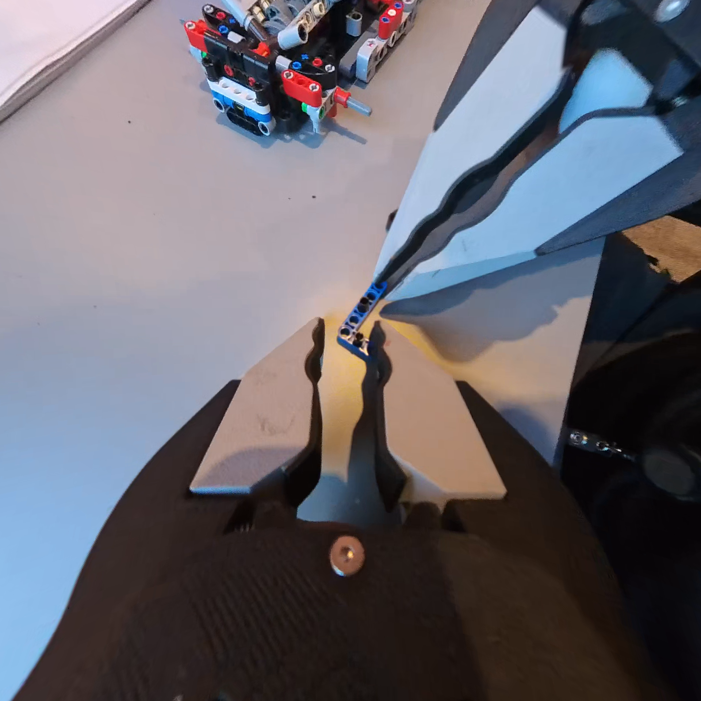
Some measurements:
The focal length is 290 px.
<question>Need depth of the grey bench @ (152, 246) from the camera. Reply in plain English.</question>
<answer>From the viewpoint of this photo, the grey bench @ (152, 246) is 6.3 inches away.</answer>
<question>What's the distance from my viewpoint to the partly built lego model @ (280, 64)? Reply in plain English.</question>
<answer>Relative to the camera, the partly built lego model @ (280, 64) sits at a depth of 6.3 inches.</answer>
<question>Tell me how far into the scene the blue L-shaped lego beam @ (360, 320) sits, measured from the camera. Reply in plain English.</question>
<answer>The camera sees the blue L-shaped lego beam @ (360, 320) at a depth of 6.0 inches.</answer>
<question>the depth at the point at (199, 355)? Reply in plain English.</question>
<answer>Relative to the camera, the point at (199, 355) sits at a depth of 5.9 inches.</answer>
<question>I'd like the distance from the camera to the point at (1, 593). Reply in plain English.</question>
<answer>The depth of the point at (1, 593) is 4.7 inches.</answer>
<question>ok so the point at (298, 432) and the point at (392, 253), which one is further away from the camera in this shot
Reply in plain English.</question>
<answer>Of the point at (298, 432) and the point at (392, 253), the more remote from the camera is the point at (392, 253).</answer>
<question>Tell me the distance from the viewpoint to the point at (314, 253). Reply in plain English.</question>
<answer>The point at (314, 253) sits 6.5 inches from the camera.</answer>
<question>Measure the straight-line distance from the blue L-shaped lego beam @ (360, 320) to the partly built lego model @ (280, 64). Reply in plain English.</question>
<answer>The distance from the blue L-shaped lego beam @ (360, 320) to the partly built lego model @ (280, 64) is 5.8 inches.</answer>
